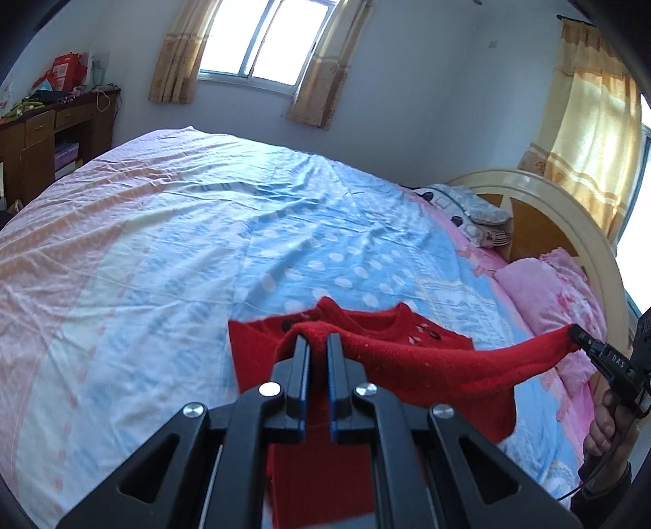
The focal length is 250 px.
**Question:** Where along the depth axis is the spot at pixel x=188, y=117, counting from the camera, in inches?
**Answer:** around 58.7 inches

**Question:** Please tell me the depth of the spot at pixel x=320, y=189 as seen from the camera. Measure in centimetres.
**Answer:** around 78.1 centimetres

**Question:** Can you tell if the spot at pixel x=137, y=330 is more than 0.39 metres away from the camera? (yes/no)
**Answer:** no

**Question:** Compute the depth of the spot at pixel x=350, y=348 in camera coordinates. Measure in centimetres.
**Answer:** around 11.9 centimetres

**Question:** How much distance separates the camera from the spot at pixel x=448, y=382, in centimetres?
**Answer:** around 12.5 centimetres

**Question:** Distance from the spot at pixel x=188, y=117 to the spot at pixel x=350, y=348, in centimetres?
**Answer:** around 216.9 centimetres

